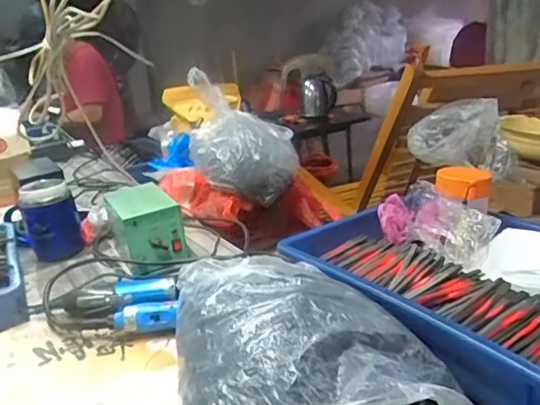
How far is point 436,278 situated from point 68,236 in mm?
647

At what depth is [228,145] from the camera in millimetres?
1033

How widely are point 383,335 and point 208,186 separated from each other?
0.647 metres

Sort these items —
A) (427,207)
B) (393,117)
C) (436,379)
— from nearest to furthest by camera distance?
(436,379) → (427,207) → (393,117)

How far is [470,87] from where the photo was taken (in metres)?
1.133

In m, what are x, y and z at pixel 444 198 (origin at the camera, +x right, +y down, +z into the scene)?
(0.233, -0.006, 0.688)

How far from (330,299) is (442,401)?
17.2 centimetres

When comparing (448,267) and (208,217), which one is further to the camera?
(208,217)

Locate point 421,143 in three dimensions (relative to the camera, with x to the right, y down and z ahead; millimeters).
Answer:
(267, -103, 909)

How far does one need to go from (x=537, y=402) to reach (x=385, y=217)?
362mm

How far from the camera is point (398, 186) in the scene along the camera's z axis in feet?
4.494

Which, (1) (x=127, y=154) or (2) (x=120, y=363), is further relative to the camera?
(1) (x=127, y=154)

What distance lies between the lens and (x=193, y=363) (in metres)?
0.509

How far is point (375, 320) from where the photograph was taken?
505 mm

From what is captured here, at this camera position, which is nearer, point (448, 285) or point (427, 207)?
point (448, 285)

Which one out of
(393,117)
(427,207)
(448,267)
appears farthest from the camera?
(393,117)

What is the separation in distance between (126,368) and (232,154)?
1.744 ft

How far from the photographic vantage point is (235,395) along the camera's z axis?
0.452 meters

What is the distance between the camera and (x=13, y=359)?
600mm

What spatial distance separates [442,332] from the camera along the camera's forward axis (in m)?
0.485

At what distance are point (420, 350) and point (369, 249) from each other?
23.5 centimetres

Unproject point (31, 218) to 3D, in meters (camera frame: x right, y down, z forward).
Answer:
(-0.397, 0.026, 0.860)

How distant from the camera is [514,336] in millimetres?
499
